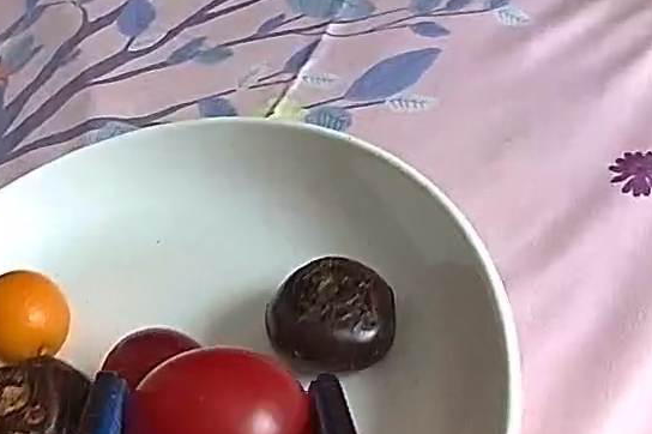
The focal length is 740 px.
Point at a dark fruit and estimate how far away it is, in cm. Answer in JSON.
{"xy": [331, 314], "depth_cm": 22.0}
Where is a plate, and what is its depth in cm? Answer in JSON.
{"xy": [185, 222], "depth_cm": 30.0}
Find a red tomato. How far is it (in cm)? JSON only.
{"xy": [217, 428], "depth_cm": 10.7}
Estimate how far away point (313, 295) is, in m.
0.225
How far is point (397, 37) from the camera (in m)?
0.370
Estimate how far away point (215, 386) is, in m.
0.111
